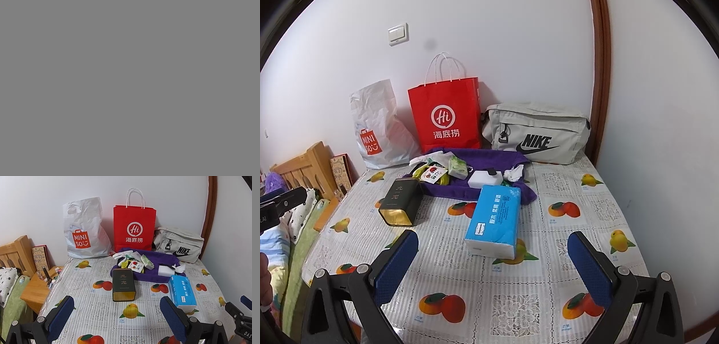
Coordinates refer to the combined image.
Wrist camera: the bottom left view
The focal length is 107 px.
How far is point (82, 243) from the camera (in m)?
0.506
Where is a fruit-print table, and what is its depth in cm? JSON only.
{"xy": [101, 320], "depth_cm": 32.2}
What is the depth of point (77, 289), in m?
0.426
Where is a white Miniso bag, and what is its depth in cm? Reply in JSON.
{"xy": [84, 233], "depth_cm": 47.0}
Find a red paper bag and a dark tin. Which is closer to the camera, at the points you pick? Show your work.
Red paper bag: pixel (134, 227), depth ≈ 54.5 cm
Dark tin: pixel (123, 287), depth ≈ 36.2 cm
Comparison: 36.2 < 54.5
Closer to the camera: dark tin
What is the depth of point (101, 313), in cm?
34.3
